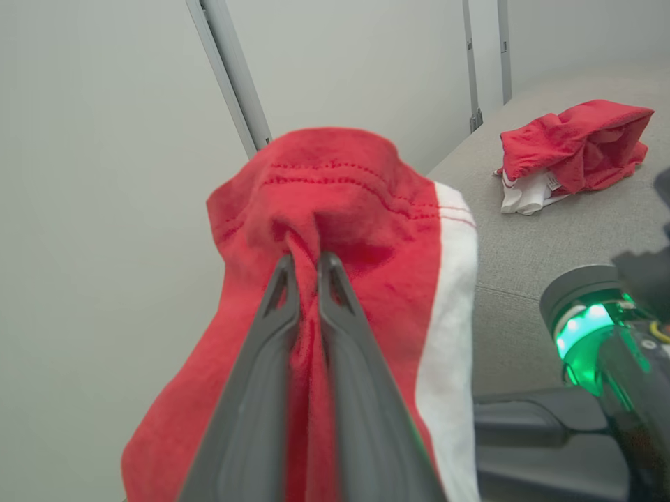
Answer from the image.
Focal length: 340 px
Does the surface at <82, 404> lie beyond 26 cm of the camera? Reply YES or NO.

YES

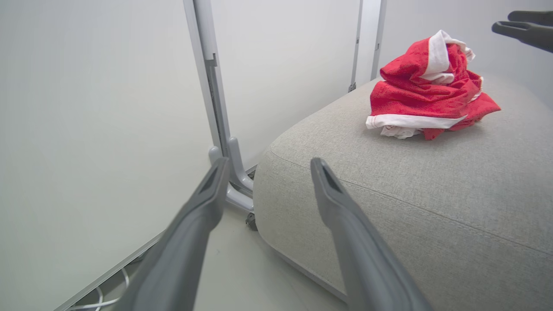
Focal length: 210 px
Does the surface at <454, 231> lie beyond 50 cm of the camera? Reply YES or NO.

NO

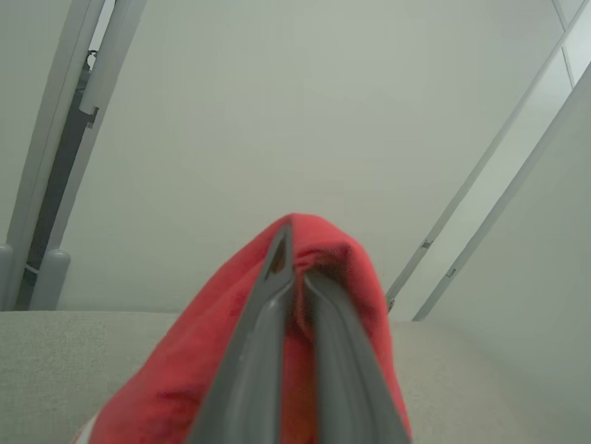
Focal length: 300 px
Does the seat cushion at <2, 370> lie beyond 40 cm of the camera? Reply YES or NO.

NO

